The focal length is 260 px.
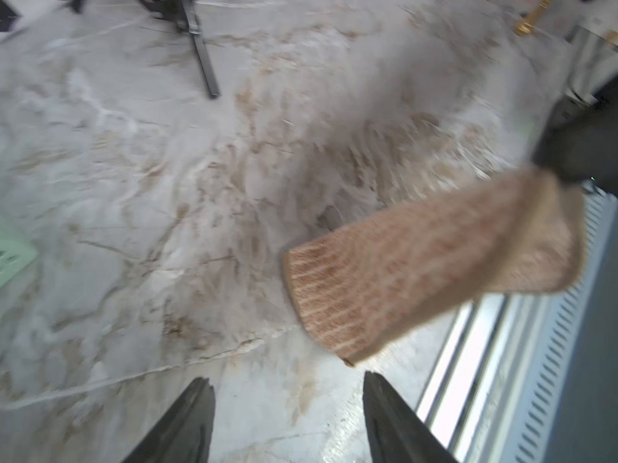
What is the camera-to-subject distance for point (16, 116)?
30.7 cm

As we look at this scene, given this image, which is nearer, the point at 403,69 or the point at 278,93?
the point at 278,93

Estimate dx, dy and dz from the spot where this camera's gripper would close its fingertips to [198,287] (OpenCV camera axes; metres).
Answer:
(-0.114, 0.004, 0.178)

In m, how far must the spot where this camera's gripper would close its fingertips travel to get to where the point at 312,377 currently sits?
0.188

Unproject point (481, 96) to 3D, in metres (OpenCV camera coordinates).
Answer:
(0.277, -0.205, 0.449)

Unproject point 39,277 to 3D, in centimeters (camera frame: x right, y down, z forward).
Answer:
(-28.1, 4.4, 24.9)

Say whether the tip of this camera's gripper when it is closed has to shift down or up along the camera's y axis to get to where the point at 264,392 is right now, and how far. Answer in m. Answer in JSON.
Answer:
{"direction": "down", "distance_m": 0.095}

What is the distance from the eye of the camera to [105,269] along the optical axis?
26.2cm

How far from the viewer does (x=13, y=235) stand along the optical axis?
0.813 ft

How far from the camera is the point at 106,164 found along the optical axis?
0.997ft

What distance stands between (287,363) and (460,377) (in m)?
0.186

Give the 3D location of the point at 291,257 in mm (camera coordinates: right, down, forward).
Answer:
(-21, 29, 294)

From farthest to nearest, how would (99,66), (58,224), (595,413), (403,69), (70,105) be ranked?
1. (403,69)
2. (99,66)
3. (70,105)
4. (595,413)
5. (58,224)

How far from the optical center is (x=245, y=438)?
233 millimetres

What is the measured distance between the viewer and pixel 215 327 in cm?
26.1

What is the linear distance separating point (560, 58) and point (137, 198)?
740mm

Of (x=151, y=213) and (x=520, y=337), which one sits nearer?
(x=151, y=213)

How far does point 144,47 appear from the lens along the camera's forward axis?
1.238 feet

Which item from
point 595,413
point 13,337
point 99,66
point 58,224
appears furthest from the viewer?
point 99,66

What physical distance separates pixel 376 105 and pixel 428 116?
8.1 cm

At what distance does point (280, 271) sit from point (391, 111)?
0.288m

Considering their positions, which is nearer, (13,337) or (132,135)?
(13,337)

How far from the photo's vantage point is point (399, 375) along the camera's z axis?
27.6 cm

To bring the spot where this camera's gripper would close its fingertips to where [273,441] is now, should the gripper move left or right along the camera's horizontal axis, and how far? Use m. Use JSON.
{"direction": "left", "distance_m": 0.027}

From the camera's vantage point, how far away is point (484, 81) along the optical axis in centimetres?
46.4

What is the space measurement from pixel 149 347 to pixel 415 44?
579 mm

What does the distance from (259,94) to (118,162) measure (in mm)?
209
